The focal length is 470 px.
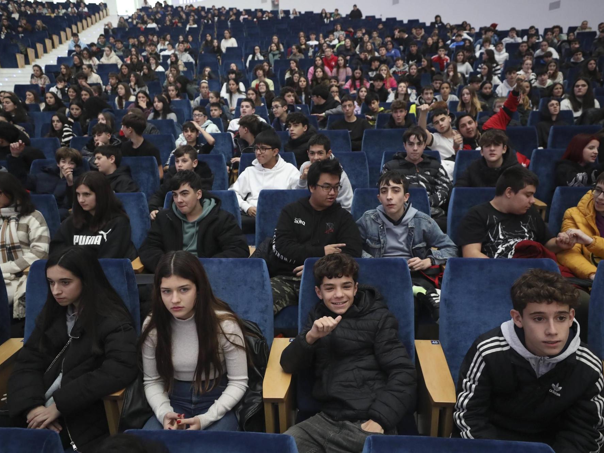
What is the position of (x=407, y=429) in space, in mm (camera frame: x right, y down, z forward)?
(332, 640, 1469)

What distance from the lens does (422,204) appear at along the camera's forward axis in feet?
8.06

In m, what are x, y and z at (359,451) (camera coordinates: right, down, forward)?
(0.17, 0.65, 1.36)

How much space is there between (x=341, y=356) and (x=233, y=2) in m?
19.7

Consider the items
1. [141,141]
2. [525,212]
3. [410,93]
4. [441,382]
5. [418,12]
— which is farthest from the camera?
[418,12]

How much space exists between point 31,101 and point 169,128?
10.2 feet

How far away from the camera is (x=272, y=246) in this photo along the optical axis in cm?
230

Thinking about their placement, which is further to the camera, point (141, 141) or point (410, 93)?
point (410, 93)

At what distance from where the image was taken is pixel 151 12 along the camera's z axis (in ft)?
54.2

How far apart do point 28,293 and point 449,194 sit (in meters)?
2.42

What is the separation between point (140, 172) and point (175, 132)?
158cm

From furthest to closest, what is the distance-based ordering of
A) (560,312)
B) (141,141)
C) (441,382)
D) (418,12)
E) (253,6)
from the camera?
1. (253,6)
2. (418,12)
3. (141,141)
4. (441,382)
5. (560,312)

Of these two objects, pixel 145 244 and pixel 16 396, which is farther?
pixel 145 244

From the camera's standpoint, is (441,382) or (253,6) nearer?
(441,382)

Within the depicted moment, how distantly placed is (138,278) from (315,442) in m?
1.13

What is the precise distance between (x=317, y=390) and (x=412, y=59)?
8.24 m

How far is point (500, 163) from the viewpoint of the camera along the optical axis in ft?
9.35

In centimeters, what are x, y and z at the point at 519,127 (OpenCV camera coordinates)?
(182, -83, 388)

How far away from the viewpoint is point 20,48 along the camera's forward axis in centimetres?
1032

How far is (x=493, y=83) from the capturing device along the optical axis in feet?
21.9

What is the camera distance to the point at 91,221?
2366 millimetres

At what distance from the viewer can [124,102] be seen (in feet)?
20.1

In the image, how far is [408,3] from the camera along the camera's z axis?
42.2 ft
